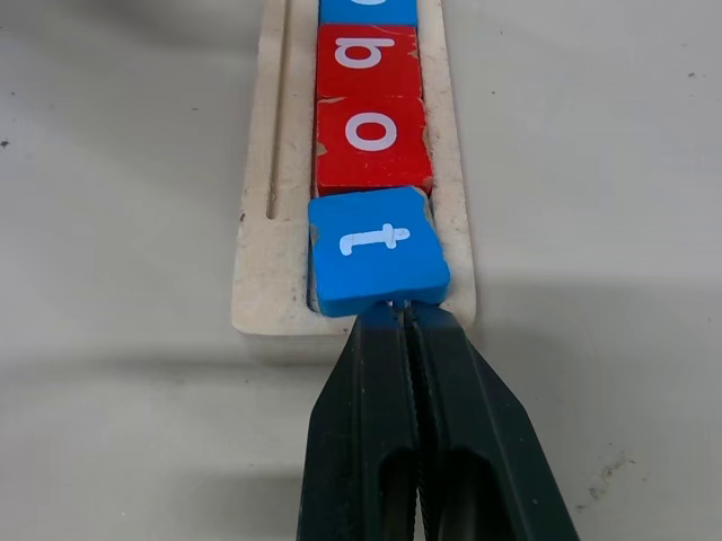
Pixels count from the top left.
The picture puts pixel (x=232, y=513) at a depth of 9.9 cm.
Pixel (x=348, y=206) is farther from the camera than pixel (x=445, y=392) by 4.5 cm.
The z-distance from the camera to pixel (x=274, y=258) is 11.8 cm.
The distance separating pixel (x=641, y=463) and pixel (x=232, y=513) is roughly 9.6 cm.
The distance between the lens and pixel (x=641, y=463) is 10.5 cm.
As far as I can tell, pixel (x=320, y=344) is 11.2 cm from the camera.
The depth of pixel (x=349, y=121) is 12.5 cm.
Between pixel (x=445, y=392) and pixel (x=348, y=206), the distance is 5.8 cm.
